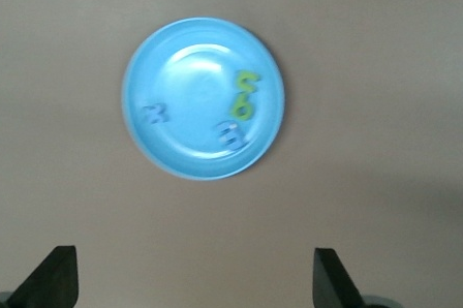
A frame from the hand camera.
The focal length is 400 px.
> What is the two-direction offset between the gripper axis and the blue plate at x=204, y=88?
1.1 cm left and 7.1 cm up
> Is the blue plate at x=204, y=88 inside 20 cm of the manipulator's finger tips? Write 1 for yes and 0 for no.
0
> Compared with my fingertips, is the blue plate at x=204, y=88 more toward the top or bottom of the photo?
top
